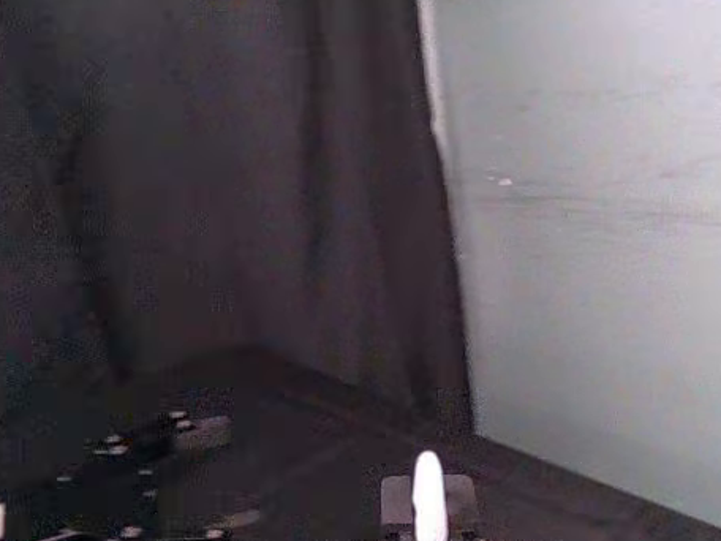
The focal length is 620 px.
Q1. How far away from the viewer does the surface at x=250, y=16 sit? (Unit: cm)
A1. Somewhere near 77.8 cm.

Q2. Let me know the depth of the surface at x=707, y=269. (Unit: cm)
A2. Its depth is about 67.1 cm.

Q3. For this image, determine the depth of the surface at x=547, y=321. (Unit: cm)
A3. It's roughly 85.1 cm from the lens.

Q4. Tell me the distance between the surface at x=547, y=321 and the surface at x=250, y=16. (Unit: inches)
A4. They're about 22.0 in apart.

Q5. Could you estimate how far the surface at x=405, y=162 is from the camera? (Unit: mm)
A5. Roughly 870 mm from the viewpoint.

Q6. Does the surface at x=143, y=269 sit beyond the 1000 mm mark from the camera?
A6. no

